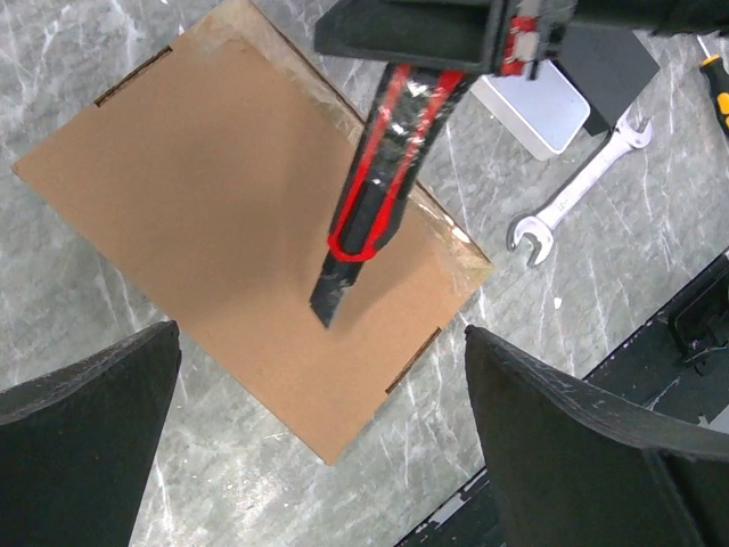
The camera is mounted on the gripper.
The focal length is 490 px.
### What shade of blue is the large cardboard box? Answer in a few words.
It's brown, not blue.

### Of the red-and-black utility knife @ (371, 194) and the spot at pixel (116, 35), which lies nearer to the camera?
The red-and-black utility knife @ (371, 194)

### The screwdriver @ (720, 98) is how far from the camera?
55.3 cm

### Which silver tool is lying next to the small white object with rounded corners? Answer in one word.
Wrench

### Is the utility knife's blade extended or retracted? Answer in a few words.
It is extended.

